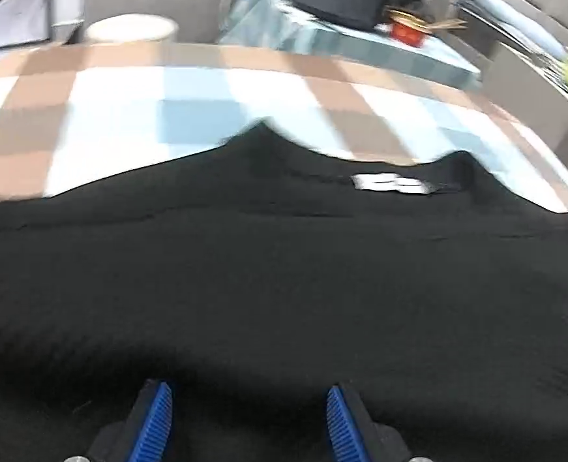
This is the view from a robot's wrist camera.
Tell me how far into the scene point x=400, y=37 sits, measured from the camera. Use millimeters. -> approx. 1199mm
What's the length of the vector from point x=190, y=421 to point x=52, y=91 (millimeters)? -> approx. 378mm
Nearer to camera: point x=23, y=449, or point x=127, y=136? -> point x=23, y=449
Is point x=381, y=50 nearer the camera than point x=404, y=214, or is it the reverse? -> point x=404, y=214
Is point x=190, y=421 nearer the camera than point x=52, y=91 is? -> yep
